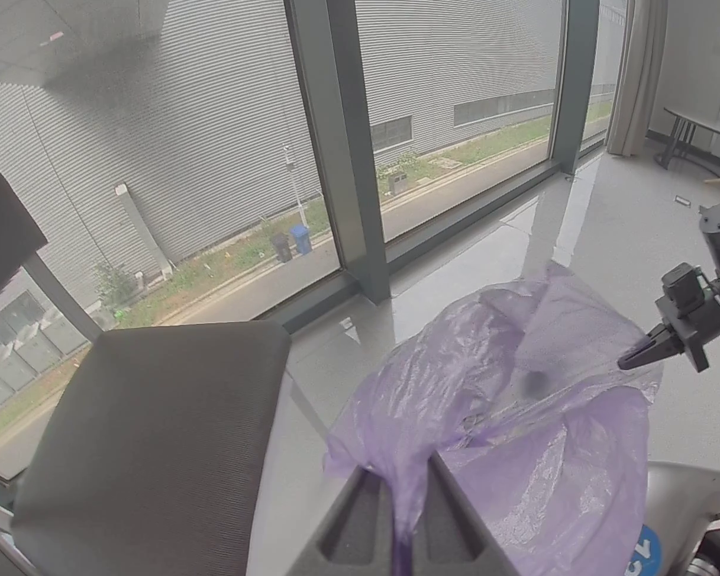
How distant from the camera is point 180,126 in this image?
0.572 metres

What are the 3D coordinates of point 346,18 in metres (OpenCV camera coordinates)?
(-0.039, -0.527, 0.482)

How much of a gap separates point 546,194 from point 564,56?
78.4cm

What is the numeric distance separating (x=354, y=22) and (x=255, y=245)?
0.596m

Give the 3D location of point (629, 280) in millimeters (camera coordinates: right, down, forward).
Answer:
(972, -26, 860)

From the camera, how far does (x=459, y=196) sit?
1219 mm

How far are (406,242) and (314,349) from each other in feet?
1.656

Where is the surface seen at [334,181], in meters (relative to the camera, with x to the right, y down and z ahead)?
(-0.070, -0.280, 0.788)

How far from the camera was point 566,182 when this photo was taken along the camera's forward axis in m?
1.454

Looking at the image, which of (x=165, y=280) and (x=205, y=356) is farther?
(x=165, y=280)

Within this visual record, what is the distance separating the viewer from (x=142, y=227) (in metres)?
0.629

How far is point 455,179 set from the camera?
1147 millimetres

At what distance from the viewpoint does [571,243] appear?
1060 millimetres

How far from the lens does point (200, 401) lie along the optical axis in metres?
0.304

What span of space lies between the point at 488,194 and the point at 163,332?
4.394 feet

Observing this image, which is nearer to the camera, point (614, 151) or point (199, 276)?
point (199, 276)

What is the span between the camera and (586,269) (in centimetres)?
94.5

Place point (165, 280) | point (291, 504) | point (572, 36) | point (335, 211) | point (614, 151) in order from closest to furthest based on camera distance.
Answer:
point (291, 504) < point (165, 280) < point (335, 211) < point (572, 36) < point (614, 151)

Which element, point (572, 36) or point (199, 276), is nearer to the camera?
point (199, 276)

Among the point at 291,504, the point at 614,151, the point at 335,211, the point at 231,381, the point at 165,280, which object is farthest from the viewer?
the point at 614,151

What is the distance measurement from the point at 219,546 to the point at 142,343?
0.304 m

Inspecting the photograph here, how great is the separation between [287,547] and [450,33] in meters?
1.456

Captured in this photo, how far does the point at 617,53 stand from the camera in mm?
1388
